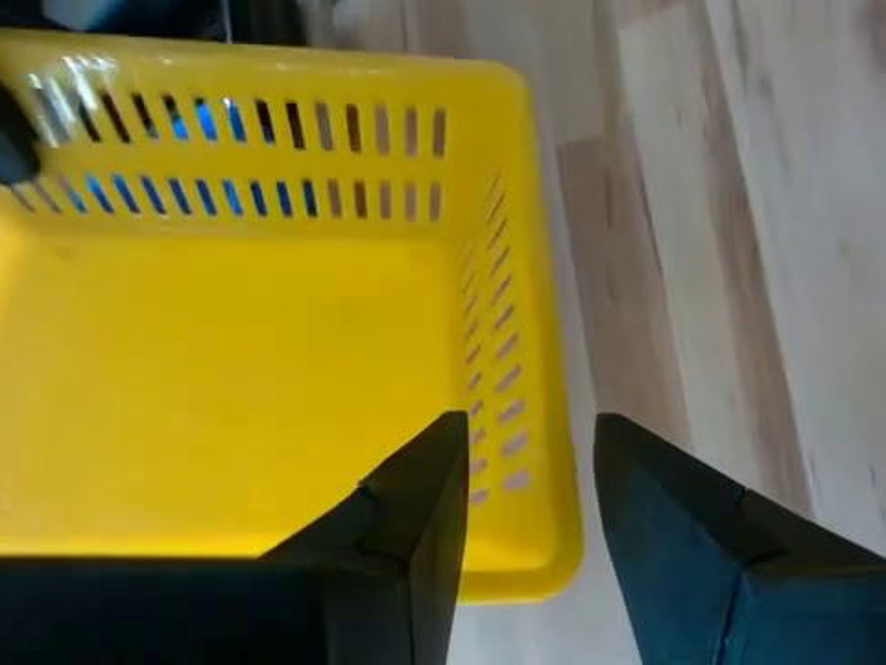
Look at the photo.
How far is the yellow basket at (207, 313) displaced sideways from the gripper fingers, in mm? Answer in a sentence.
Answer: Relative to the jaws, the side-to-side position of the yellow basket at (207, 313) is 114 mm left.
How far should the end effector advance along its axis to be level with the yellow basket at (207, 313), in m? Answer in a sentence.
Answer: In the gripper's forward direction, the gap from the tips to the yellow basket at (207, 313) measures 0.112 m.
